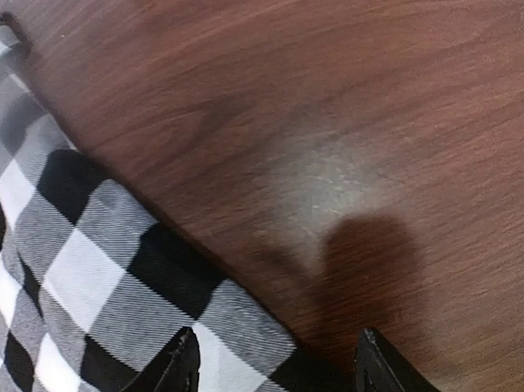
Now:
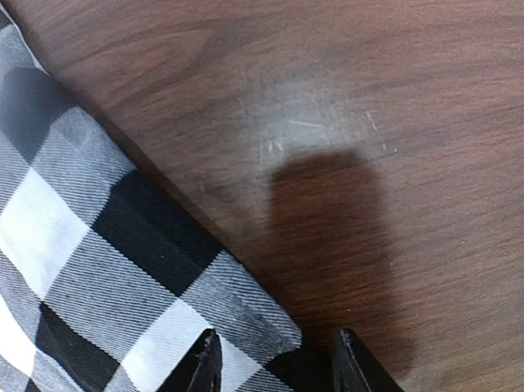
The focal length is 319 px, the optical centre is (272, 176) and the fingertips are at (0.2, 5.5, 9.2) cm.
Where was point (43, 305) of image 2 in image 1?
[87, 337]
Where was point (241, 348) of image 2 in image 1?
[247, 362]
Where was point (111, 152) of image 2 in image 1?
[138, 211]
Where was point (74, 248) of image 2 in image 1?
[113, 288]
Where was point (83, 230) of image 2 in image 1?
[120, 273]
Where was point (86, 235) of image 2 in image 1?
[123, 277]
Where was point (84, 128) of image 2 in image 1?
[116, 195]
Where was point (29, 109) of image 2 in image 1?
[70, 182]
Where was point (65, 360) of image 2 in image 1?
[105, 386]
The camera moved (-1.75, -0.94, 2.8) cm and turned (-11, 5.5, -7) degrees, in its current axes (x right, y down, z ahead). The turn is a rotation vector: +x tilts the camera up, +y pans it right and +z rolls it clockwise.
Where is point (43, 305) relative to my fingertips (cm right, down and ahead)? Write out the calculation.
Same point in image 1: (87, 337)
Lens distortion: large, but it has little effect on this depth
With the camera's turn undone = (87, 337) rotated by (11, -5.5, 7) degrees = (44, 249)
Parallax in y = 249 − 305 = -56 px
Pixels from centre = 249 − 176 = 73 px
Depth = (focal length × move down − pixels from centre × move ahead) ÷ parallax = (319 × (-0.94) − 73 × 2.8) ÷ (-56) = (-299.86 − 204.4) ÷ (-56) = -504.26 ÷ (-56) = 9.0 cm
Right of the camera ≈ -8.5 cm
Down from the camera ≈ 4.8 cm
Offset = (right, down, depth) − fingertips = (-8.5, 4.8, 9.0) − (0.2, 5.5, 9.2) = (-8.7, -0.7, -0.2) cm
Between the fingers? no
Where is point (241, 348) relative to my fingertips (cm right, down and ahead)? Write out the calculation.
Same point in image 1: (247, 362)
Lens distortion: large, but it has little effect on this depth
With the camera's turn undone = (247, 362) rotated by (11, -5.5, 7) degrees = (202, 284)
Parallax in y = 284 − 348 = -64 px
Pixels from centre = 284 − 176 = 108 px
Depth = (focal length × move down − pixels from centre × move ahead) ÷ parallax = (319 × (-0.94) − 108 × 2.8) ÷ (-64) = (-299.86 − 302.4) ÷ (-64) = -602.26 ÷ (-64) = 9.4 cm
Right of the camera ≈ -1.0 cm
Down from the camera ≈ 5.7 cm
Offset = (right, down, depth) − fingertips = (-1.0, 5.7, 9.4) − (0.2, 5.5, 9.2) = (-1.2, 0.2, 0.2) cm
Between the fingers? yes
